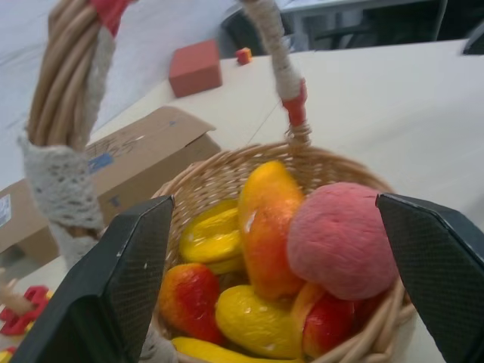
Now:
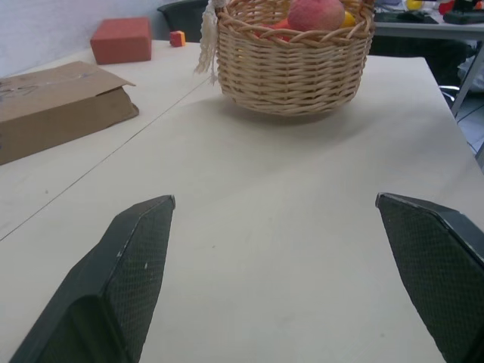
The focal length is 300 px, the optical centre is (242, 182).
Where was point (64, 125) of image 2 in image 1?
[163, 176]
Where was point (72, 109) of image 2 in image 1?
[167, 162]
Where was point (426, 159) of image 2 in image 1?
out of view
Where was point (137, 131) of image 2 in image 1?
hidden
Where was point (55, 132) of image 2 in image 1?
[157, 184]
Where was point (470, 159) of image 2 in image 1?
out of view
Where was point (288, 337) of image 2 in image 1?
out of view
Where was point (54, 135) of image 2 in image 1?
[156, 187]
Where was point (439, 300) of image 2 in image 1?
on the gripper
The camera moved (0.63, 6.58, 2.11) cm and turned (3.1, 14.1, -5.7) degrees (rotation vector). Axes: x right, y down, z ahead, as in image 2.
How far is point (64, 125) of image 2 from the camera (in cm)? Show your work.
Match in image 1: (163, 176)
Lens distortion: small
Corrected for the turn = (163, 176) rotated by (-3.1, -14.1, 5.7) degrees = (77, 180)
Parallax in y = 180 - 125 = 55 px
Pixels from centre = 180 - 182 = -2 px
Depth = (focal length * move down - pixels from centre * move ahead) / parallax = (300 * 6.58 - (-2) * 2.11) / 55 = (1974 - (-4.22)) / 55 = 1978.22 / 55 = 36.0 cm
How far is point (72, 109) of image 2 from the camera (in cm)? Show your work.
Match in image 1: (167, 162)
Lens distortion: small
Corrected for the turn = (167, 162) rotated by (-3.1, -14.1, 5.7) degrees = (84, 165)
Parallax in y = 165 - 109 = 56 px
Pixels from centre = 165 - 182 = -17 px
Depth = (focal length * move down - pixels from centre * move ahead) / parallax = (300 * 6.58 - (-17) * 2.11) / 56 = (1974 - (-35.87)) / 56 = 2009.87 / 56 = 35.9 cm
